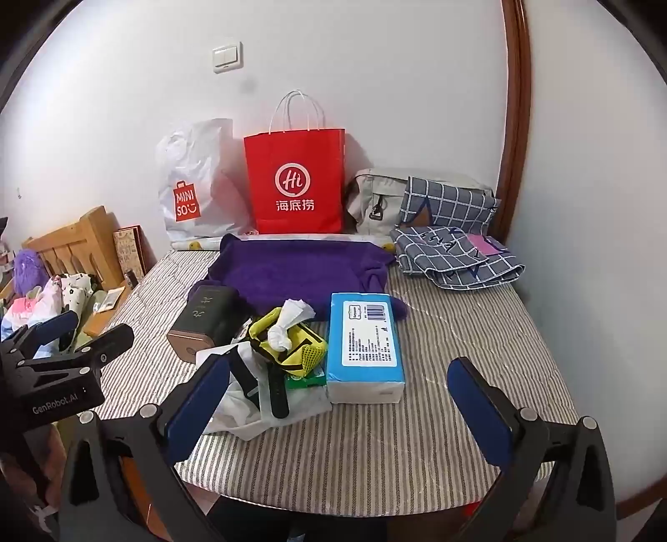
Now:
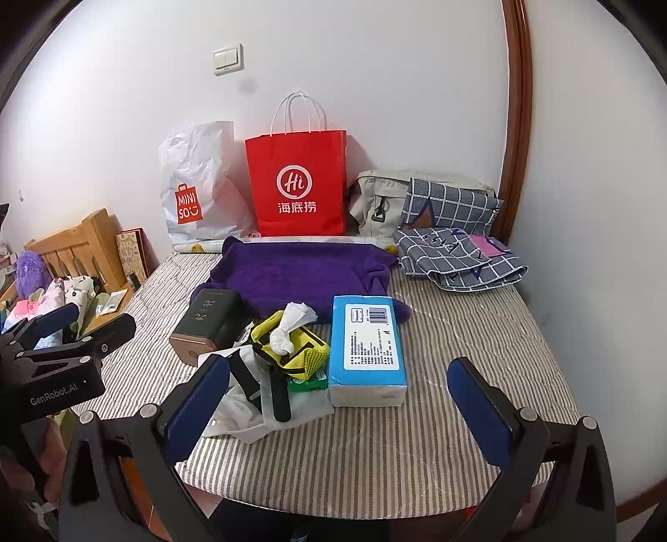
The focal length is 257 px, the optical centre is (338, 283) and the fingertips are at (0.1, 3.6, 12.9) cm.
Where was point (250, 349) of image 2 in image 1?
[248, 346]
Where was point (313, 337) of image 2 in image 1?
[311, 333]
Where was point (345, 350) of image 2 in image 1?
[343, 347]
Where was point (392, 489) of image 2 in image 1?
[390, 486]
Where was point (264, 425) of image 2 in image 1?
[261, 421]
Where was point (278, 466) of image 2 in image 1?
[276, 463]
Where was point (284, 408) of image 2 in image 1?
[282, 405]
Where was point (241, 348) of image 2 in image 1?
[238, 345]
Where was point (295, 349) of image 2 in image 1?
[293, 346]
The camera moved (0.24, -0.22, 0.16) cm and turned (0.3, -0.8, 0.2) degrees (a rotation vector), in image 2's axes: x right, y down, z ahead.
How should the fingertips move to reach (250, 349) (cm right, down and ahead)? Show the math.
Same point in image 1: (248, 346)
Lens distortion: small
With the camera's turn undone = (248, 346) rotated by (-0.3, 0.8, -0.2) degrees = (252, 347)
Parallax in x = 252 - 250 = 2 px, too small to triangulate
Depth ≈ 31.3 cm
Right of the camera ≈ -11.6 cm
Down from the camera ≈ 8.6 cm
From the fingertips = (right, down, depth) - fingertips = (-11.6, 8.6, 31.3) - (0.1, 3.6, 12.9) = (-11.7, 5.0, 18.4) cm
Between the fingers? no
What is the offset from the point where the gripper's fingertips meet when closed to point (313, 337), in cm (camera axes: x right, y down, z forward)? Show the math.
Same point in image 1: (311, 333)
Lens distortion: small
With the camera's turn undone = (311, 333) rotated by (-0.3, 0.8, -0.2) degrees = (315, 334)
Parallax in y = 334 - 337 = -3 px, too small to triangulate
Depth ≈ 35.0 cm
Right of the camera ≈ -3.6 cm
Down from the camera ≈ 7.5 cm
From the fingertips = (right, down, depth) - fingertips = (-3.6, 7.5, 35.0) - (0.1, 3.6, 12.9) = (-3.7, 3.9, 22.1) cm
Between the fingers? no
